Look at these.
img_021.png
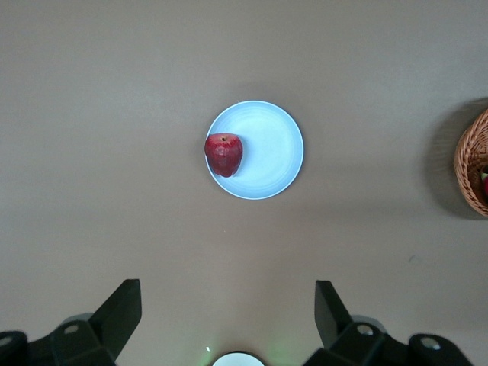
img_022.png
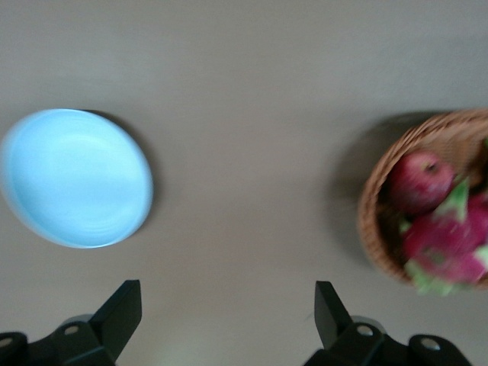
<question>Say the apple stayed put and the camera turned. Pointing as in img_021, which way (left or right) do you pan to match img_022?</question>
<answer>left</answer>
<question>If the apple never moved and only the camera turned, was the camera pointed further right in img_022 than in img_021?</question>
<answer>no</answer>
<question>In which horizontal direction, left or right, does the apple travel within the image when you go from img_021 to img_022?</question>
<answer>right</answer>
